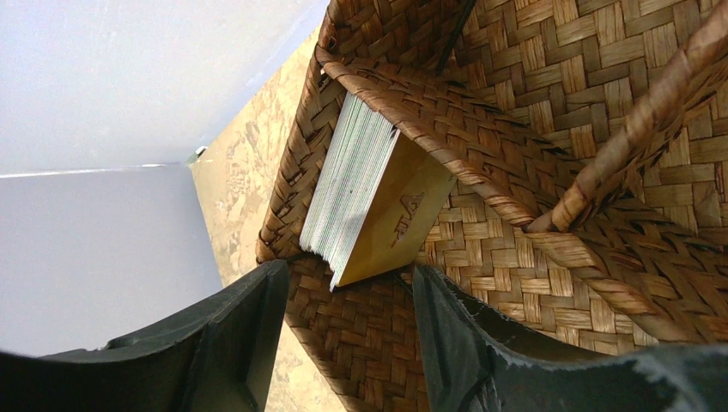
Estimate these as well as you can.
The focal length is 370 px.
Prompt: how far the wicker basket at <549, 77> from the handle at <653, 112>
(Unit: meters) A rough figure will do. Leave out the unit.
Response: 0.09

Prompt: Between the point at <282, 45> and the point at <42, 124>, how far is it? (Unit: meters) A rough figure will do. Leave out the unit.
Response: 0.20

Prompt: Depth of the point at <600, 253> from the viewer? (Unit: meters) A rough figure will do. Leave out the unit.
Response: 0.09

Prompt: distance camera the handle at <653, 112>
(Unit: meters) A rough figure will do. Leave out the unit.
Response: 0.07

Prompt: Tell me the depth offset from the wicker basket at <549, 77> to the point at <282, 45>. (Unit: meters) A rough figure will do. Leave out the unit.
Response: 0.11

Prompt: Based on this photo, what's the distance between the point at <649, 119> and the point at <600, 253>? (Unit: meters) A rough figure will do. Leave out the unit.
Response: 0.03

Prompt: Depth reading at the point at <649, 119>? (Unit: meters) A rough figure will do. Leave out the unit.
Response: 0.07

